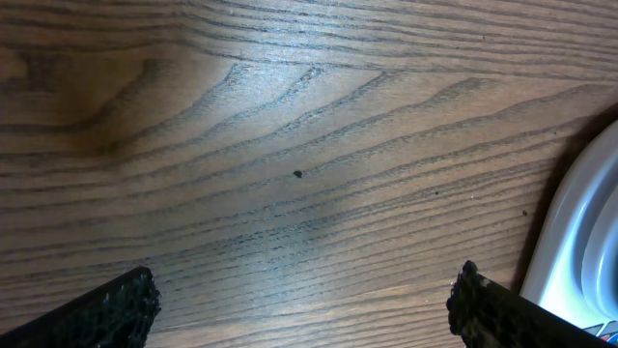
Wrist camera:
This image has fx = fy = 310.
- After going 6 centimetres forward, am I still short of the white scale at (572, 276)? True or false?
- true
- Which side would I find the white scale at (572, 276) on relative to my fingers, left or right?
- right
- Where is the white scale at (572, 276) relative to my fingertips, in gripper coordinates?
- right: 16.9 centimetres, down: 7.5 centimetres, forward: 8.0 centimetres
